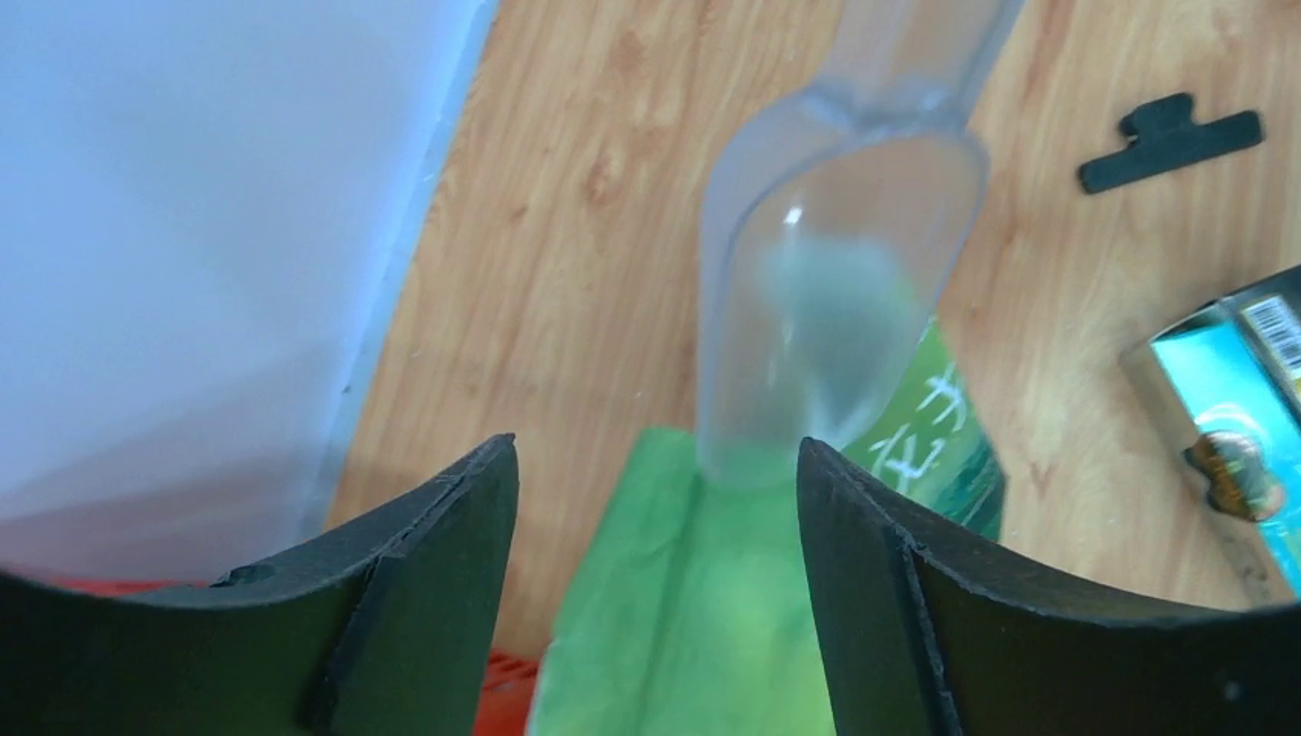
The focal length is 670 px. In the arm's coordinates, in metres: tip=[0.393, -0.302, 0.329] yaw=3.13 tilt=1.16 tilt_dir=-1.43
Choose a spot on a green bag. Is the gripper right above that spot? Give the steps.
Green bag: at (685, 655)
Where the gripper would land: (697, 467)
Error right in the picture ≈ -0.016 m
Error up in the picture ≈ -0.056 m
Picture right, in the arm's axes = (cos(yaw), sin(yaw)) = (cos(3.13), sin(3.13)) = (-1.000, 0.012)
Picture up, in the arm's axes = (-sin(yaw), cos(yaw)) = (-0.012, -1.000)
Move = error right × picture right + error up × picture up = -0.016 × (-1.000, 0.012) + (-0.056) × (-0.012, -1.000) = (0.017, 0.056) m
Goal = tip + move = (0.393, -0.302) + (0.017, 0.056) = (0.410, -0.246) m
Length of the move = √(0.017² + 0.056²) = 0.059 m
Lined up (within 0.02 m)? 0.059 ≥ 0.02, so no
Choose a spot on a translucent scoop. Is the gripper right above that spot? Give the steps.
Translucent scoop: at (847, 183)
Where the gripper would land: (697, 467)
Error right in the picture ≈ 0.045 m
Error up in the picture ≈ 0.044 m
Picture right, in the arm's axes = (cos(yaw), sin(yaw)) = (cos(3.13), sin(3.13)) = (-1.000, 0.012)
Picture up, in the arm's axes = (-sin(yaw), cos(yaw)) = (-0.012, -1.000)
Move = error right × picture right + error up × picture up = 0.045 × (-1.000, 0.012) + 0.044 × (-0.012, -1.000) = (-0.046, -0.043) m
Goal = tip + move = (0.393, -0.302) + (-0.046, -0.043) = (0.347, -0.345) m
Length of the move = √((-0.046)² + (-0.043)²) = 0.063 m
Lined up (within 0.02 m)? 0.063 ≥ 0.02, so no
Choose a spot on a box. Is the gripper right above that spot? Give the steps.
Box: at (1212, 371)
Where the gripper would land: (697, 467)
Error right in the picture ≈ 0.219 m
Error up in the picture ≈ 0.069 m
Picture right, in the arm's axes = (cos(yaw), sin(yaw)) = (cos(3.13), sin(3.13)) = (-1.000, 0.012)
Picture up, in the arm's axes = (-sin(yaw), cos(yaw)) = (-0.012, -1.000)
Move = error right × picture right + error up × picture up = 0.219 × (-1.000, 0.012) + 0.069 × (-0.012, -1.000) = (-0.220, -0.066) m
Goal = tip + move = (0.393, -0.302) + (-0.220, -0.066) = (0.173, -0.368) m
Length of the move = √((-0.220)² + (-0.066)²) = 0.230 m
Lined up (within 0.02 m)? 0.230 ≥ 0.02, so no
